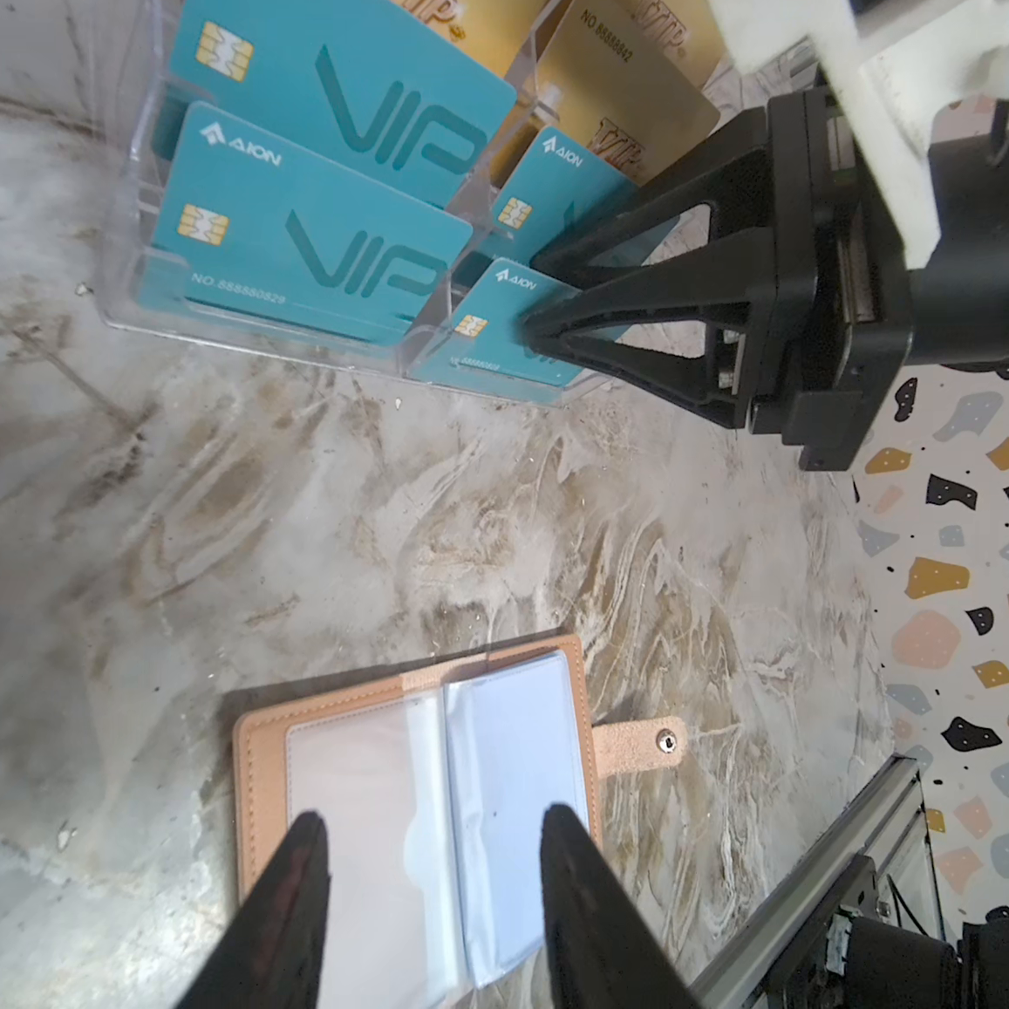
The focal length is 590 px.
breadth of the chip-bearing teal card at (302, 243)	4.7 centimetres
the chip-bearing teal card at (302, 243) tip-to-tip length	8.3 centimetres
